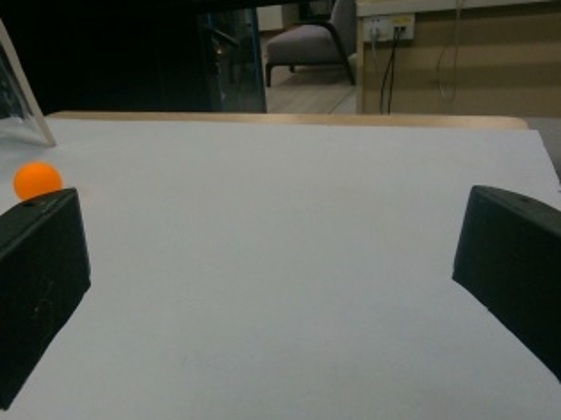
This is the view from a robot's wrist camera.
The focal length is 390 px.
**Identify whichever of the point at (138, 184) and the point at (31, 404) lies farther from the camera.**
The point at (138, 184)

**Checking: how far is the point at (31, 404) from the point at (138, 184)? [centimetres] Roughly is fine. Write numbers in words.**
Twenty-three centimetres

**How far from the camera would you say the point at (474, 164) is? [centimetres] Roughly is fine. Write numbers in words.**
Thirty-two centimetres

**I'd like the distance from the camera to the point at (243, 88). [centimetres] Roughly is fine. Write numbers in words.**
Two hundred six centimetres

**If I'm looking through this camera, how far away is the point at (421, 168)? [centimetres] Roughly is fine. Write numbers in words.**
Thirty-three centimetres

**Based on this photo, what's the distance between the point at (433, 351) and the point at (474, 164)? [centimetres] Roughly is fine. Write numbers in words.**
Twenty centimetres

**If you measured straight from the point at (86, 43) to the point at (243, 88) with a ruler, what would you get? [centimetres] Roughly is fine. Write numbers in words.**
One hundred twelve centimetres

